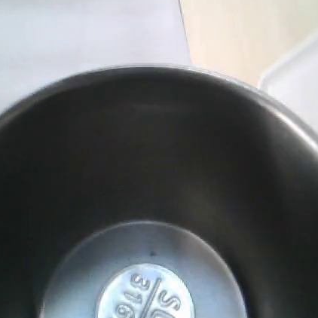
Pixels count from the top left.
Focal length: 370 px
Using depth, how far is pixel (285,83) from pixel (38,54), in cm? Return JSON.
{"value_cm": 40}

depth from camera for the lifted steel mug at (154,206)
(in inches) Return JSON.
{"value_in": 4}

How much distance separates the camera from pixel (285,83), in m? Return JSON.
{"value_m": 0.46}

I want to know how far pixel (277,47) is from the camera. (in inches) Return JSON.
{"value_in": 18}

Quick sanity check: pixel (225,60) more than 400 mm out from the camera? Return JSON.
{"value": true}

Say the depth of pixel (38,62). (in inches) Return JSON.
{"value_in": 24}

